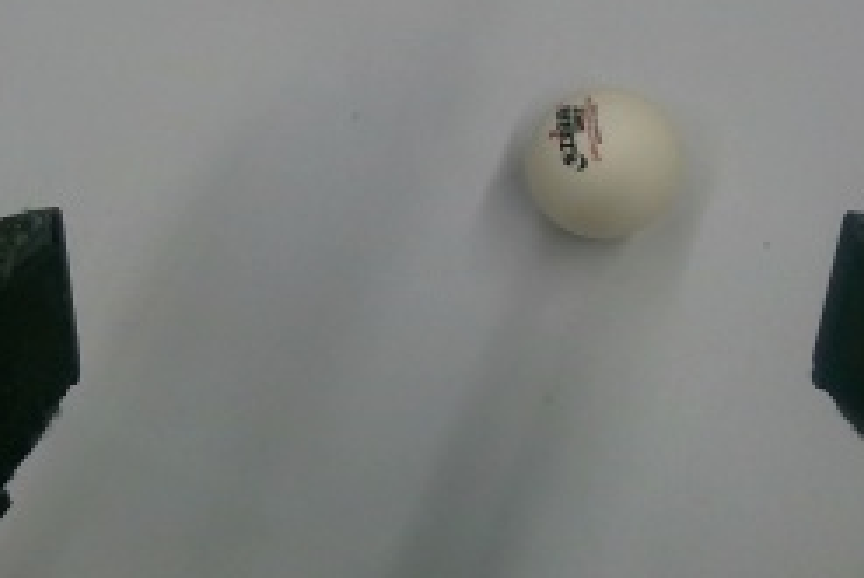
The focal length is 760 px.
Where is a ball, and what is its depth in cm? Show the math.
Location: (599, 166)
Opposite edges: (549, 220), (660, 109)
Size in the image = sqrt((660 - 549)**2 + (220 - 109)**2) = 157 px
True size ~ 4.0 cm
Depth = focal length * true size / size in the image = 760 * 4.0 / 157 = 19.4 cm
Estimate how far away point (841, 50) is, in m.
0.229
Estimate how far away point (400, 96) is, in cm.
25.3
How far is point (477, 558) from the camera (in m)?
0.194
